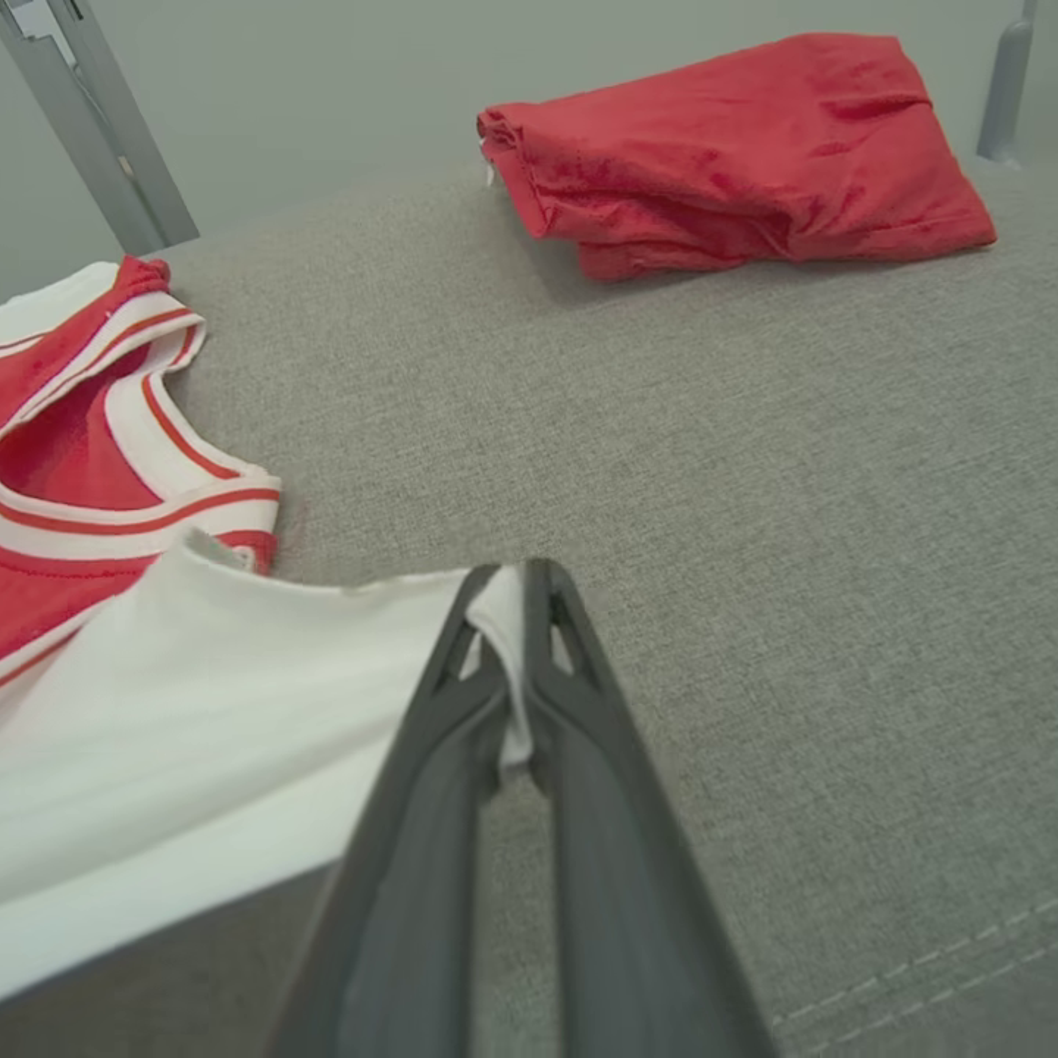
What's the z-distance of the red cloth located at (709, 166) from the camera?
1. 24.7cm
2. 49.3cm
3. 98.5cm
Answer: 1
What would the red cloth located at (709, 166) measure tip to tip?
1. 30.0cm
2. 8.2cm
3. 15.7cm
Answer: 3
